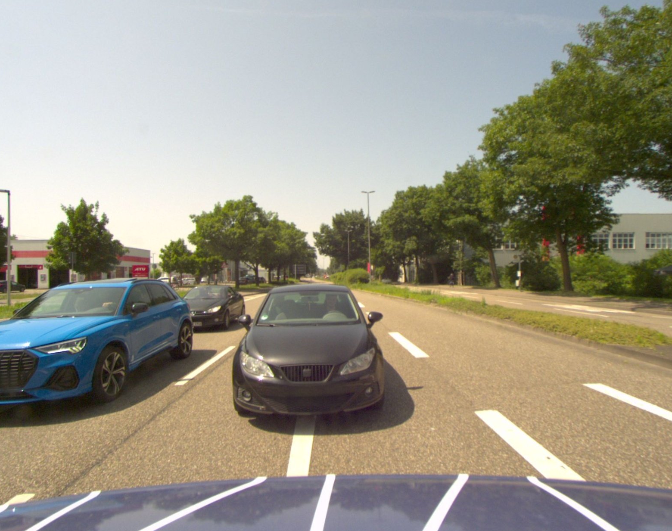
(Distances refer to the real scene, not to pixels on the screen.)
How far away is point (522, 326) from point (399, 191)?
57.5 meters

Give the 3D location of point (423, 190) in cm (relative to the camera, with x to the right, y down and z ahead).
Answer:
(1360, -1159, 6219)

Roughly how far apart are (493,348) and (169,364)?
680 centimetres

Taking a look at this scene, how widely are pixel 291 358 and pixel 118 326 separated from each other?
3.05 meters

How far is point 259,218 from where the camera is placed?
44.3 m

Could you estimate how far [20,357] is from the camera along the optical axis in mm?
4208

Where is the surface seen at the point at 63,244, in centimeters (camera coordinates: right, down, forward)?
(-2385, -175, 3398)

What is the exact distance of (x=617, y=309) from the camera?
745 inches

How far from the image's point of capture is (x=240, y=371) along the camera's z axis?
4.00 meters

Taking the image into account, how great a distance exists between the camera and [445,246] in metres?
61.0

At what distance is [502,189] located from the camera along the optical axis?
27.4 metres

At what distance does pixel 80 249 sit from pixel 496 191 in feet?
113

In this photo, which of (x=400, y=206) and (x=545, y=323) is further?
(x=400, y=206)

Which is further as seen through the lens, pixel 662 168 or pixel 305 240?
pixel 305 240

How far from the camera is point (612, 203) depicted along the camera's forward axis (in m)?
29.6

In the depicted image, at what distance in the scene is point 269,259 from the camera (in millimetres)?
56450

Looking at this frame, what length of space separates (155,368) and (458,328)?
8170 millimetres

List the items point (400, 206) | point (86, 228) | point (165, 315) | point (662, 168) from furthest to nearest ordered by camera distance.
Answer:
point (400, 206) → point (86, 228) → point (662, 168) → point (165, 315)

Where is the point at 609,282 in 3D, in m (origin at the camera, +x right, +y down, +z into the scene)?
(27.28, 1.77, 39.46)

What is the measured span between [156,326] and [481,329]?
28.1 ft

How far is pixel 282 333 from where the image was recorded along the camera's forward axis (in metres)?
4.91

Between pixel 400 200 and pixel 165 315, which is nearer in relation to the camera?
pixel 165 315

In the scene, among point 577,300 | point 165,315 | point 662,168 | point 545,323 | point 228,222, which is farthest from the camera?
point 228,222
